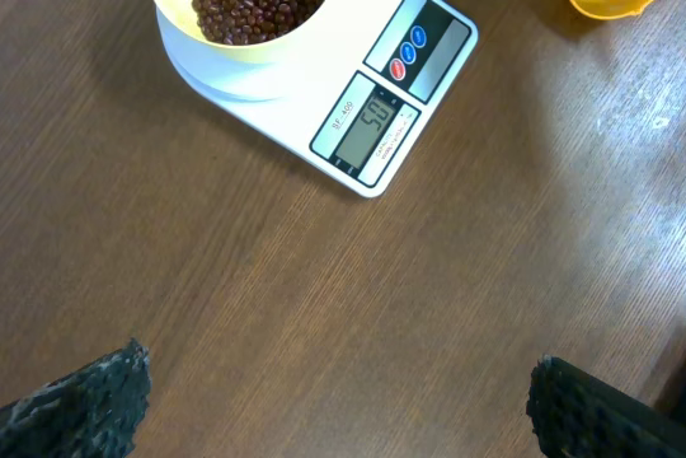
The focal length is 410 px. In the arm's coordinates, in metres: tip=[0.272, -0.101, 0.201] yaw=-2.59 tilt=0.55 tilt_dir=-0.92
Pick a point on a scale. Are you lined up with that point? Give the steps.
Scale: pixel (341, 106)
Spot straight below the gripper: (362, 302)
Error right in the picture ≈ -0.015 m
Error up in the picture ≈ 0.140 m
Picture right, in the arm's axes = (cos(yaw), sin(yaw)) = (cos(-2.59), sin(-2.59)) = (-0.852, -0.524)
Picture up, in the arm's axes = (-sin(yaw), cos(yaw)) = (0.524, -0.852)
Move = error right × picture right + error up × picture up = -0.015 × (-0.852, -0.524) + 0.140 × (0.524, -0.852) = (0.086, -0.111) m
New position = tip + move = (0.272, -0.101) + (0.086, -0.111) = (0.358, -0.212) m
Distance to move = √(0.086² + (-0.111)²) = 0.140 m
Lined up (within 0.02 m)? 0.140 ≥ 0.02, so no
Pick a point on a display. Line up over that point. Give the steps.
Display: pixel (375, 116)
Spot straight below the gripper: (362, 302)
Error right in the picture ≈ 0.009 m
Error up in the picture ≈ 0.133 m
Picture right, in the arm's axes = (cos(yaw), sin(yaw)) = (cos(-2.59), sin(-2.59)) = (-0.852, -0.524)
Picture up, in the arm's axes = (-sin(yaw), cos(yaw)) = (0.524, -0.852)
Move = error right × picture right + error up × picture up = 0.009 × (-0.852, -0.524) + 0.133 × (0.524, -0.852) = (0.062, -0.118) m
New position = tip + move = (0.272, -0.101) + (0.062, -0.118) = (0.334, -0.219) m
Distance to move = √(0.062² + (-0.118)²) = 0.133 m
Lined up before moving (within 0.02 m)? 0.133 ≥ 0.02, so no
